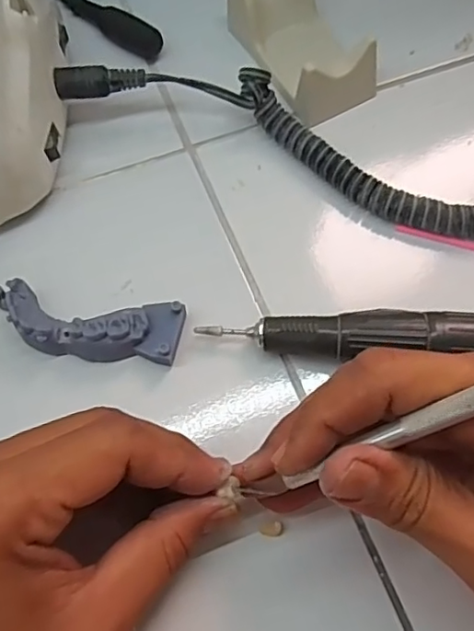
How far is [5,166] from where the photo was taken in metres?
0.269

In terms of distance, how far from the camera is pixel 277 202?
305 millimetres

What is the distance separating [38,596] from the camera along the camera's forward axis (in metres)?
0.175

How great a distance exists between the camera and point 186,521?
8.34 inches

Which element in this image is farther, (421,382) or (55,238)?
(55,238)

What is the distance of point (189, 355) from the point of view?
0.273m

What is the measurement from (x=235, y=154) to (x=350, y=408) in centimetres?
18.0

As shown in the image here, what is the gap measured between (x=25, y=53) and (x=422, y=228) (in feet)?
0.681

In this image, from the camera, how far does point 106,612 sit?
18.7cm

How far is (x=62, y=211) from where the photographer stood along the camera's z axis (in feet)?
0.998

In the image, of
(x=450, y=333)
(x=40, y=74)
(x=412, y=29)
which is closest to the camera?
(x=450, y=333)

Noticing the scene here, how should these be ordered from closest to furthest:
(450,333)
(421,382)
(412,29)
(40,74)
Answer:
(421,382) < (450,333) < (40,74) < (412,29)

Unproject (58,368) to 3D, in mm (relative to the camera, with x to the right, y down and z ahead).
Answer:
(-84, 25, 270)

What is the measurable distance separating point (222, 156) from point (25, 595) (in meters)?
0.230

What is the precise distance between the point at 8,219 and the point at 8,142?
0.040 meters

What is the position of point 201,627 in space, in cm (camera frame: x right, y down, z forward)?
(-1.4, 12.0, 22.5)

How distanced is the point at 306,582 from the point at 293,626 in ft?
0.055

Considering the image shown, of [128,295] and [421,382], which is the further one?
[128,295]

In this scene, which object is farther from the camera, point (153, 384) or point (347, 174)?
point (347, 174)

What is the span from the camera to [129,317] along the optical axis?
0.852 ft

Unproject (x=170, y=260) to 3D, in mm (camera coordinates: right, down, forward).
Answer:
(-34, -28, 294)

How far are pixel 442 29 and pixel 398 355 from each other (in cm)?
41.9

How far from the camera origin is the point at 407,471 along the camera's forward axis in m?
0.188
